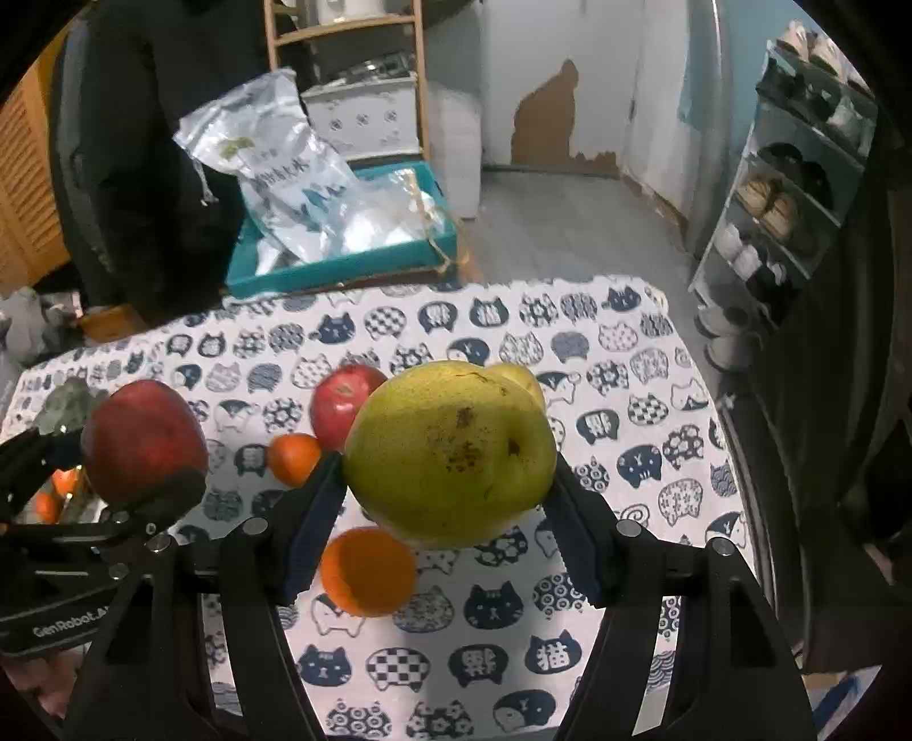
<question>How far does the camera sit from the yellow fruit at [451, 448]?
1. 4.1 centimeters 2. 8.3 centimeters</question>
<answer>2</answer>
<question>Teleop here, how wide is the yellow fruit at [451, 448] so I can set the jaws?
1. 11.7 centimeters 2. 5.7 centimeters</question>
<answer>2</answer>
